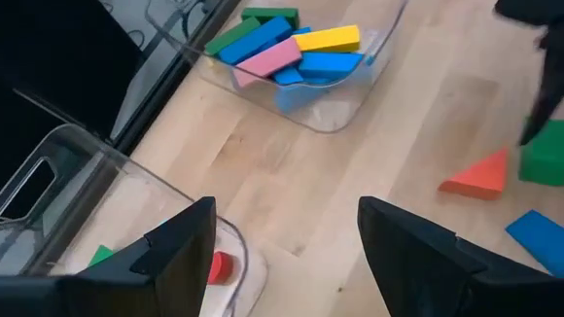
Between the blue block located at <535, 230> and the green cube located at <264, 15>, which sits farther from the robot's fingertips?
green cube
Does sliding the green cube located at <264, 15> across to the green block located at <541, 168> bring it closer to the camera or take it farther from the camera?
closer
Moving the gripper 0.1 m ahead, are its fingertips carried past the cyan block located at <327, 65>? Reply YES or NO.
NO
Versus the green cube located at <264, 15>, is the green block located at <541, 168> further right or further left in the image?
right
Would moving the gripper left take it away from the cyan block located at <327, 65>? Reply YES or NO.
YES
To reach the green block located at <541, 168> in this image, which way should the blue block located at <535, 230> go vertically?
up
